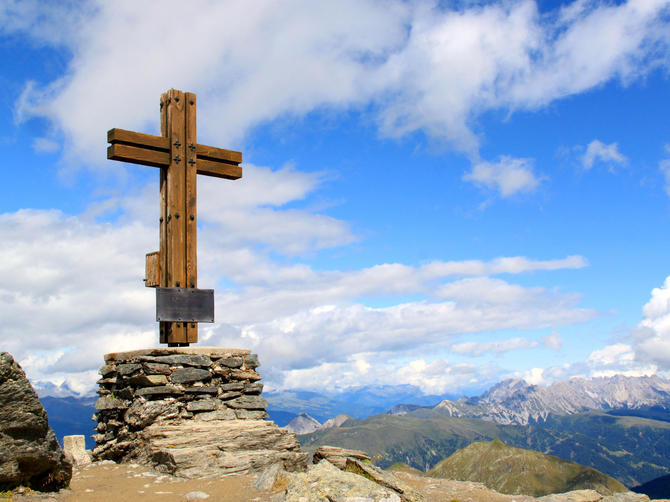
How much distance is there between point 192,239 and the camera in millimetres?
14882

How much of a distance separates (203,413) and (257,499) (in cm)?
423

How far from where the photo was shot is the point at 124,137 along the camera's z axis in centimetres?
1422

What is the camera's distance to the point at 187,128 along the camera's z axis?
1533 centimetres

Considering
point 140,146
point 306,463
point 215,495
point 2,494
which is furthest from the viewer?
point 140,146

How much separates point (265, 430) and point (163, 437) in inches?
94.0

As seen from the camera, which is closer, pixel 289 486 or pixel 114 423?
pixel 289 486

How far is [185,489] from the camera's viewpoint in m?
9.94

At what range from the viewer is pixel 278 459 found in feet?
39.1

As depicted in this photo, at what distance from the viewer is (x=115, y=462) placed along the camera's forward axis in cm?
1246

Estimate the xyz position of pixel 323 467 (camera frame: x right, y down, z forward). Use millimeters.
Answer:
(-213, 3883, 9204)

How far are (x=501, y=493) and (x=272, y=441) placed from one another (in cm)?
631

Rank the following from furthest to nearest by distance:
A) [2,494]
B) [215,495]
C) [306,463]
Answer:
[306,463], [215,495], [2,494]

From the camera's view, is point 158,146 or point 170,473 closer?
point 170,473

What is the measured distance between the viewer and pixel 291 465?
11387 millimetres

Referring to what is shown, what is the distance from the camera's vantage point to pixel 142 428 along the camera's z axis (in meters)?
12.4

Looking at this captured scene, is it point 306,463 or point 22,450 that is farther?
point 306,463

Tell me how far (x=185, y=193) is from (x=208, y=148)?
169cm

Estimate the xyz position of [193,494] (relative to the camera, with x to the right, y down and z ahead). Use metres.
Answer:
(-2.61, 4.51, 9.51)

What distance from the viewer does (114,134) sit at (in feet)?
46.3

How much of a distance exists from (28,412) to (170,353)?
205 inches

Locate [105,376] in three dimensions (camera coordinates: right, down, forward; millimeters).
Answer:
(-6292, 3441, 14140)

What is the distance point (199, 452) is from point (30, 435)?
4.06m
